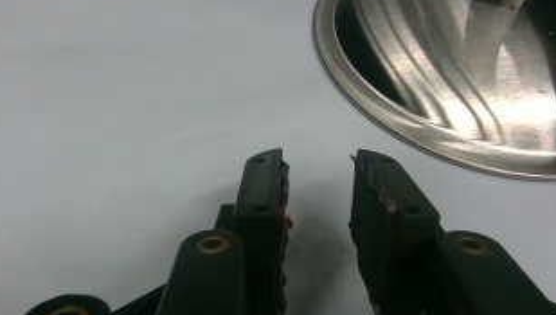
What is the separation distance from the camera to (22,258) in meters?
0.112

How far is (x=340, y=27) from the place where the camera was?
6.43 inches

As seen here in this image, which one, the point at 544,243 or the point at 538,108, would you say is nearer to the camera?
the point at 544,243

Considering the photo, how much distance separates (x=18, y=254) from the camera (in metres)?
0.112

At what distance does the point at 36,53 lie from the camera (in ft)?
0.531

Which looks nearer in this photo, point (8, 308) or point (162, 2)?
point (8, 308)

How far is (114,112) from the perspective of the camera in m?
0.143

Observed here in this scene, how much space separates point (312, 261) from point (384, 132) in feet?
0.179

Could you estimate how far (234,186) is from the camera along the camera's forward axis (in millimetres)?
125

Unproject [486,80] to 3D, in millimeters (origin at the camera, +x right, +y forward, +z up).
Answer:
(79, 147, 29)

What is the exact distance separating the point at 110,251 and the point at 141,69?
0.076 metres

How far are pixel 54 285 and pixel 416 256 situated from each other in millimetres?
96

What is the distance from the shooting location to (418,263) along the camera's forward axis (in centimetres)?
7.0

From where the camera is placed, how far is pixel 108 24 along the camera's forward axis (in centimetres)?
17.2

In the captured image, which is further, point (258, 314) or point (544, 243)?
point (544, 243)

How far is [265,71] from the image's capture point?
0.155 meters

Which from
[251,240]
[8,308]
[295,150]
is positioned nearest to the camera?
[251,240]

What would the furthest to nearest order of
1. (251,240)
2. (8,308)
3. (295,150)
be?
(295,150), (8,308), (251,240)

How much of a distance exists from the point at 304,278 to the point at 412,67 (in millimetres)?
92

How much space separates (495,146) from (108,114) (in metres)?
0.136

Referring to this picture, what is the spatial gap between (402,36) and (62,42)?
0.463ft

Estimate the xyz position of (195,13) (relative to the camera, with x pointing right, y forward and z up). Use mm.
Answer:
(-37, 176, 64)

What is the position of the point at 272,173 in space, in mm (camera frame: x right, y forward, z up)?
(-1, 82, -3)
